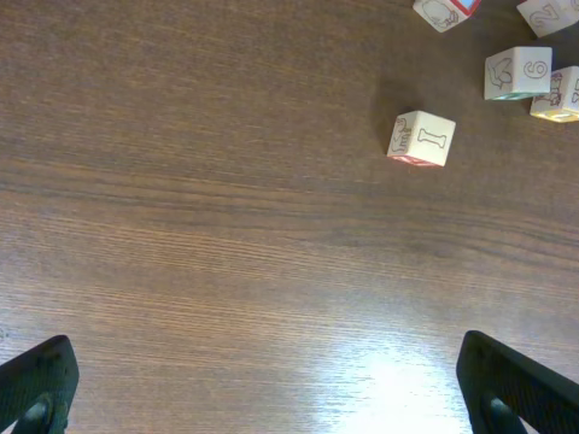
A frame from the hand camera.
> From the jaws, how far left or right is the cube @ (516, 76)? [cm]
17.0 cm to the right
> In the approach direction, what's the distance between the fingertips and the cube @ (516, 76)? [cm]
21.1 cm
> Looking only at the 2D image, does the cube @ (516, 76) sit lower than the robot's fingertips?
no
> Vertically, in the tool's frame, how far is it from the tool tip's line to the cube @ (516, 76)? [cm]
4.2 cm up
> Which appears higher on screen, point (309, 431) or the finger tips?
the finger tips
